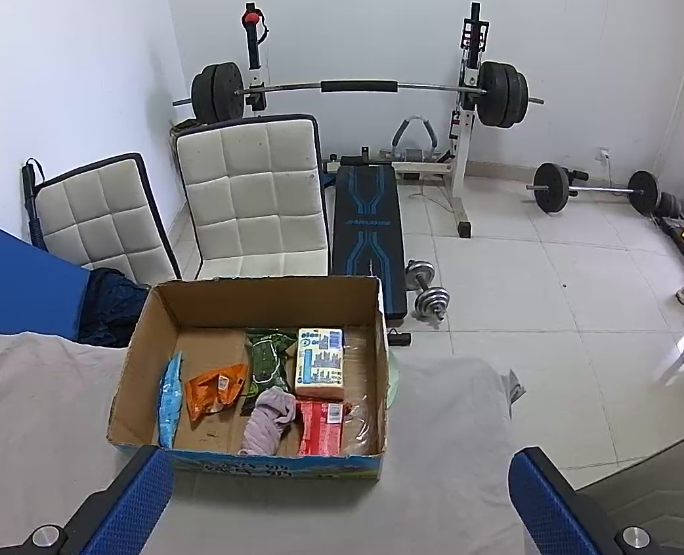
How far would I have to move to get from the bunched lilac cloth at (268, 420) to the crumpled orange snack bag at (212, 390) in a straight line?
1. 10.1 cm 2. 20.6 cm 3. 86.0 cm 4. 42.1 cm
1.
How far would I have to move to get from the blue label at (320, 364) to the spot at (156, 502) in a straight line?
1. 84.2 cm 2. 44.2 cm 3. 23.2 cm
2.
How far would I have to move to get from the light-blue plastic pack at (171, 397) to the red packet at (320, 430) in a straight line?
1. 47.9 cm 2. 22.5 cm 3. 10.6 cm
2.
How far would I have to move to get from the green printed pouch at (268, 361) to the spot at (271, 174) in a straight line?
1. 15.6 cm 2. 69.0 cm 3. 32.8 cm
2.
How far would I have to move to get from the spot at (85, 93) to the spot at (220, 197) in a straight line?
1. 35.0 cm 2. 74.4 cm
2.
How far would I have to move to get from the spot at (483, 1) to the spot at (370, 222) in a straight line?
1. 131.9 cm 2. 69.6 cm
1.
